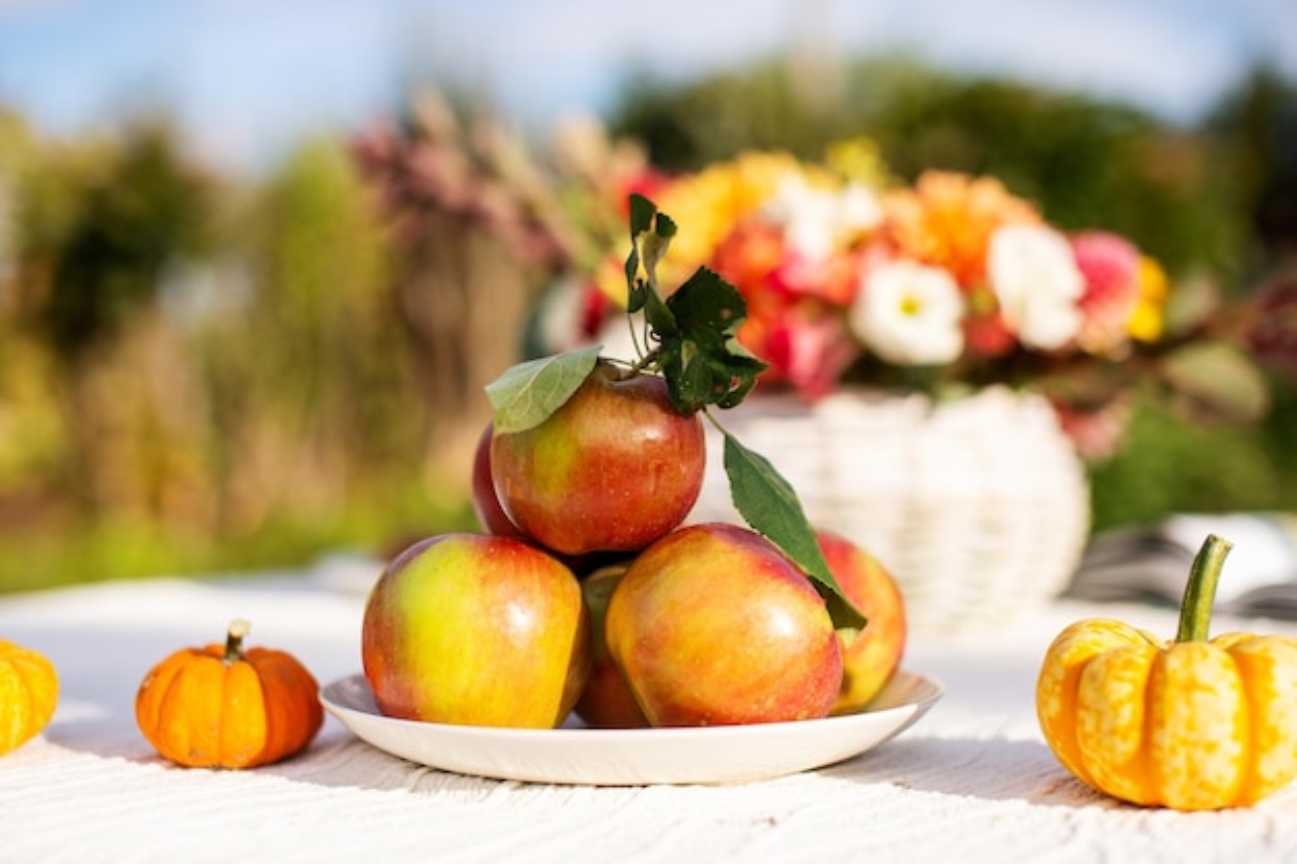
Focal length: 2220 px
1. How wide is the red apple at (722, 630) from the gripper's point of view? Tell me briefly.
Probably around 80 millimeters.
2. What width must the gripper clear to close on the orange pumpkin at (228, 705)? Tell me briefly.
roughly 64 millimeters
3. Is the red apple at (722, 630) farther from the camera than the flower bouquet, or is it the other way around? Tell me briefly.
That's the flower bouquet.
4. What's the end-to-end length of the white ceramic plate? Tell me briefly.
It's about 192 millimeters long.
